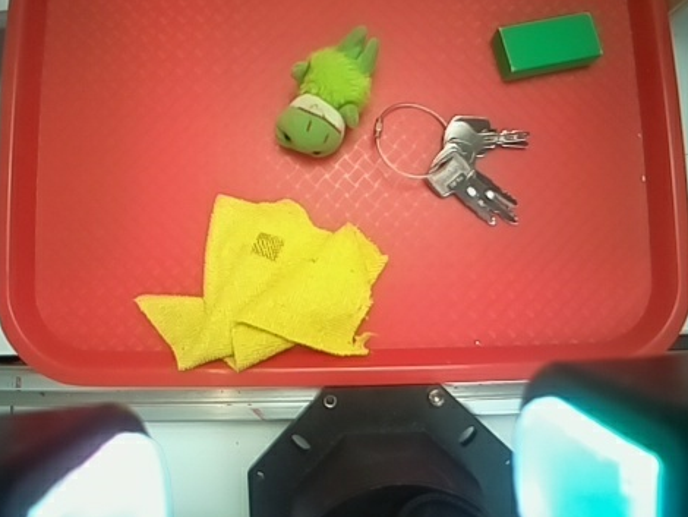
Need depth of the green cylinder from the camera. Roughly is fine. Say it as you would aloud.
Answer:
Can't see any green cylinder
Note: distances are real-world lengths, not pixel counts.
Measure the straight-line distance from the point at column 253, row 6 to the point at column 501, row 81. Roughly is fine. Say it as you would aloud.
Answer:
Six inches
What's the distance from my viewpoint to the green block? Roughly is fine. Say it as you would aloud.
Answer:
Eleven inches
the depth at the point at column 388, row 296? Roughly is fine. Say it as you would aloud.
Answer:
Eleven inches
